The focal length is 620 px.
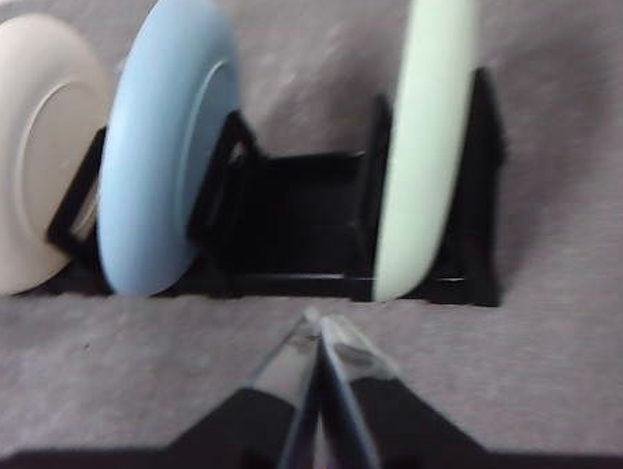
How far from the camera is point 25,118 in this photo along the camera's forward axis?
0.412 metres

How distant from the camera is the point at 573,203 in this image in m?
0.375

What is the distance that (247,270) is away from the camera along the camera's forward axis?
0.430m

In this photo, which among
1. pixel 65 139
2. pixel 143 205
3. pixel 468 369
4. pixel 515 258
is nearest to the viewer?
pixel 143 205

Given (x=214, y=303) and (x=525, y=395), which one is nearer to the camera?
(x=525, y=395)

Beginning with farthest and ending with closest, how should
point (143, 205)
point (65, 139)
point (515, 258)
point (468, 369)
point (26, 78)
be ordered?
point (65, 139)
point (26, 78)
point (515, 258)
point (468, 369)
point (143, 205)

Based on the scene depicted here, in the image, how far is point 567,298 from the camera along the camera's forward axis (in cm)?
34.5

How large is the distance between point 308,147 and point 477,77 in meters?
0.172

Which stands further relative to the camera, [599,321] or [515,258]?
[515,258]

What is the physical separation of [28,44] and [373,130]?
236mm

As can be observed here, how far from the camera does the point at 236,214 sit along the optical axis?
1.460 feet

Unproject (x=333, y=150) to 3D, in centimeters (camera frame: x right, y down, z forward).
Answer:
(1.7, -6.6, 48.2)

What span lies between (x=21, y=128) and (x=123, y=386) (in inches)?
7.31

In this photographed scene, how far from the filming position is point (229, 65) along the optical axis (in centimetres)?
39.1

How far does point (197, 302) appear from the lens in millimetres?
448

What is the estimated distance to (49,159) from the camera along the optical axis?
1.450 feet

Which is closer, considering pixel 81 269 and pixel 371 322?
pixel 371 322

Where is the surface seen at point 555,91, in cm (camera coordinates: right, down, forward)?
(17.0, -10.0, 42.6)

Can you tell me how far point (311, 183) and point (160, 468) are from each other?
413mm

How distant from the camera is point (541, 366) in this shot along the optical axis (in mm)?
331

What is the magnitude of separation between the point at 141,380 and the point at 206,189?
0.456 feet

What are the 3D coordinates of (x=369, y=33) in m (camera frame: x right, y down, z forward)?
(0.051, -0.179, 0.543)

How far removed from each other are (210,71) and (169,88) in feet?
0.160
